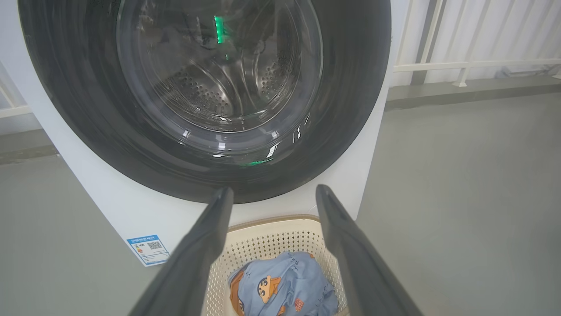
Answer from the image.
**Need the camera-distance difference: the spot at pixel (44, 238) minus the cream basket at (263, 236). Roughly is fine.**
The gap is 106 mm.

**how far the white washing machine at (110, 206) from the cream basket at (263, 236)
Roughly is fine.**
Roughly 311 mm in a straight line.

**Check: the white washing machine at (110, 206) nearer than 300 mm to camera? Return a boolean.**
false

